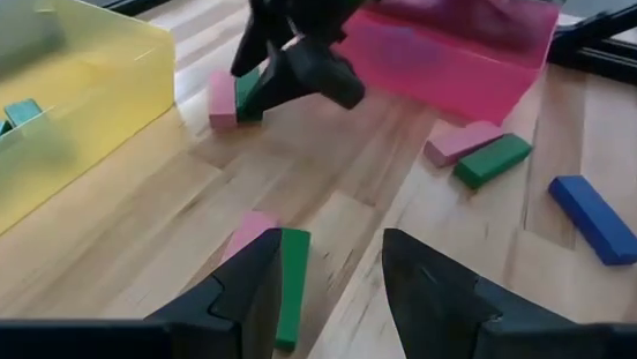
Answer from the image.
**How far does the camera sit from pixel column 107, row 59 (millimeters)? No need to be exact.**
377

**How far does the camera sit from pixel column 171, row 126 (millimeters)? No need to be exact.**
341

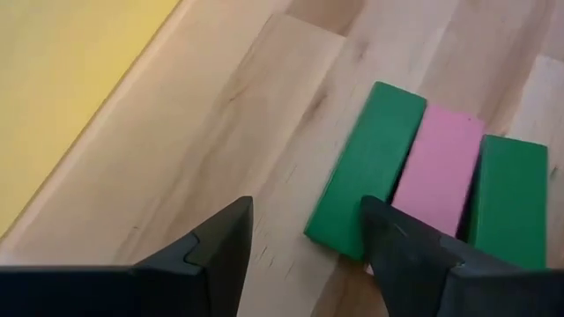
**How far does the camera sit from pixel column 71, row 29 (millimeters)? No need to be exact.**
167

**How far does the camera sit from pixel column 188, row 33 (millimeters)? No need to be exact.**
158

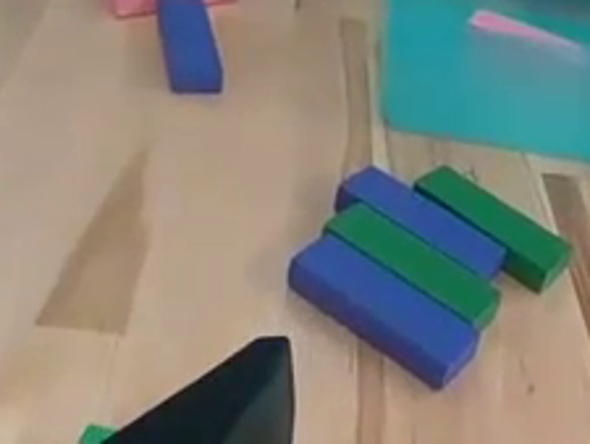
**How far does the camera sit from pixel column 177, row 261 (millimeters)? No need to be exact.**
347

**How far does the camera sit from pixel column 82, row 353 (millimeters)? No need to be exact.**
308

